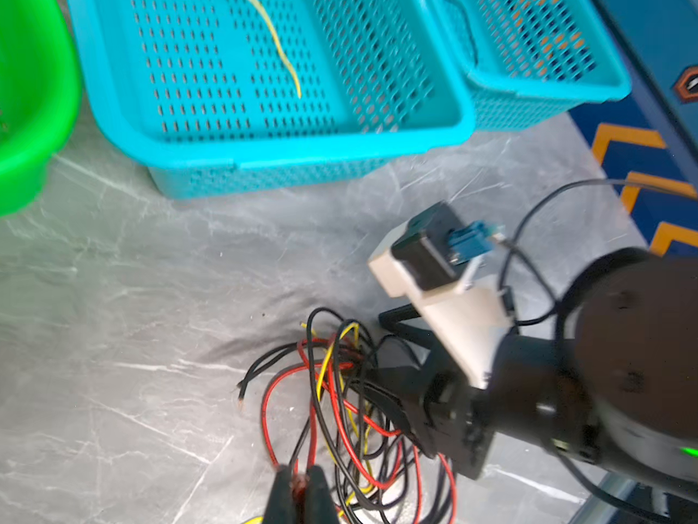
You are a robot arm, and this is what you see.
Operator: Is the point at column 81, row 512 set back farther from the camera than the point at column 684, row 148?
[A] No [B] Yes
Robot: A
Operator: What's the camera depth reading for the point at column 526, row 515?
[A] 327 mm [B] 1124 mm [C] 176 mm [D] 606 mm
Robot: A
Operator: What's the distance from my viewpoint to the point at column 444, row 415?
[A] 117 mm [B] 210 mm
Robot: B
Operator: Which has the larger distance to the camera, the point at column 377, row 59 or the point at column 503, row 414?
[A] the point at column 377, row 59 [B] the point at column 503, row 414
Robot: A
Operator: Does the point at column 590, row 40 lie beyond 200 mm of the camera?
[A] No [B] Yes
Robot: B
Operator: I need the actual distance from the point at column 684, row 148 to the point at column 503, row 414, not the on-screen one.
[A] 1213 mm [B] 555 mm [C] 820 mm
Robot: B
Operator: Measure the point at column 526, row 515 to the point at column 81, row 512, straight line.
[A] 340 mm [B] 546 mm
Robot: A
